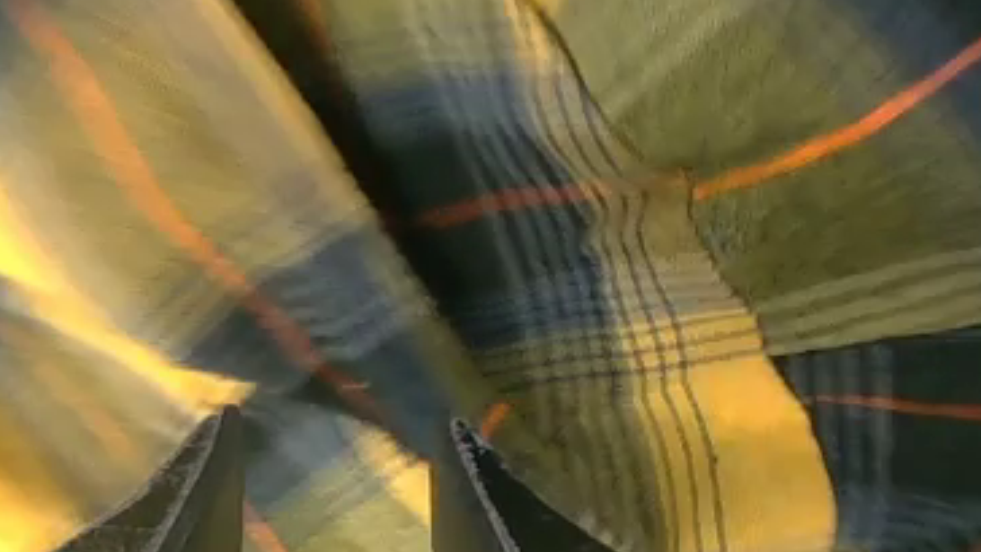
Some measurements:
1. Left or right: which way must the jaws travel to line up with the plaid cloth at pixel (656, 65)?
right
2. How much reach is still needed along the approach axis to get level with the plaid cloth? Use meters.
0.039
